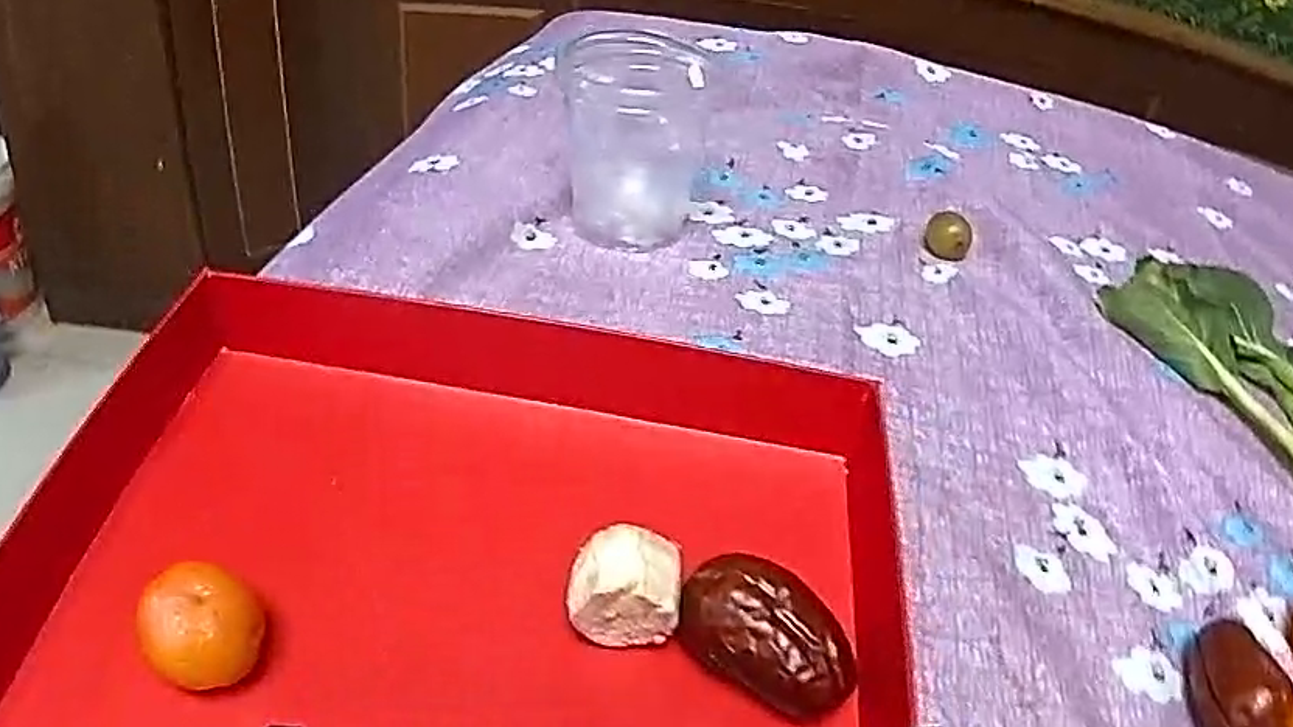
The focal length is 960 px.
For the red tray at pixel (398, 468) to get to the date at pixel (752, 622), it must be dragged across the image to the right.
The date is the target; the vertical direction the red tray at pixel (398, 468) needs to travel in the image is down.
